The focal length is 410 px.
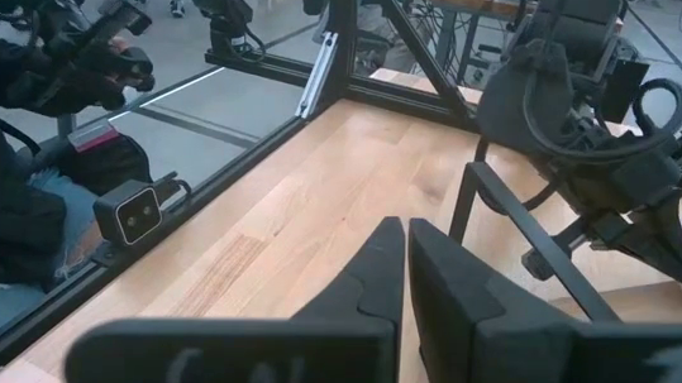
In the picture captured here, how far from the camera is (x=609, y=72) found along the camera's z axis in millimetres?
314

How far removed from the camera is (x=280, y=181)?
19.98 inches

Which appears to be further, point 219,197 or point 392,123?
point 392,123

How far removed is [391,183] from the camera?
1.696ft

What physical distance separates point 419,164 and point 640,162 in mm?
305

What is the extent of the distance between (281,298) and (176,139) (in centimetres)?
209.1

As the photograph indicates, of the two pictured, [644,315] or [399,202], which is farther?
[399,202]

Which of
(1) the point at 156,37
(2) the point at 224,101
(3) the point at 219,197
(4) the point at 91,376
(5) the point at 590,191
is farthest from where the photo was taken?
(1) the point at 156,37

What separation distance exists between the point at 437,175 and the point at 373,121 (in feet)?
0.534

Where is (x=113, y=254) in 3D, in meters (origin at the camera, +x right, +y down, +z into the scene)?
(-0.207, 0.057, 0.386)

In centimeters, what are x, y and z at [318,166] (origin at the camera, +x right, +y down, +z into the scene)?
(-2.9, -3.4, 54.1)

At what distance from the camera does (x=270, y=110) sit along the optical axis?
8.482 ft

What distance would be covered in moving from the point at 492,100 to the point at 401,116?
39.4 cm

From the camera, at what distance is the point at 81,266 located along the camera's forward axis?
37.8 centimetres

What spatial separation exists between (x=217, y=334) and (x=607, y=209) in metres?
0.349

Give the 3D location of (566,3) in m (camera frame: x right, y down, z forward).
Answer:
(0.177, -0.148, 0.305)

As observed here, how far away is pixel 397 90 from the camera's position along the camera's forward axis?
71.7 cm

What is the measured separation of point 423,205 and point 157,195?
0.287m

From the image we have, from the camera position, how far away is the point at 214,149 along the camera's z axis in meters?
2.177

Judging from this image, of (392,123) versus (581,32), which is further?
(392,123)

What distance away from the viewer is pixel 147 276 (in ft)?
1.243

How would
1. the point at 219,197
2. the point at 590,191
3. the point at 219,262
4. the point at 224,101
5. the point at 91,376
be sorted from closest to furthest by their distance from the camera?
the point at 91,376 < the point at 590,191 < the point at 219,262 < the point at 219,197 < the point at 224,101

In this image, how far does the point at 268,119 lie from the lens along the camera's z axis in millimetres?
2486
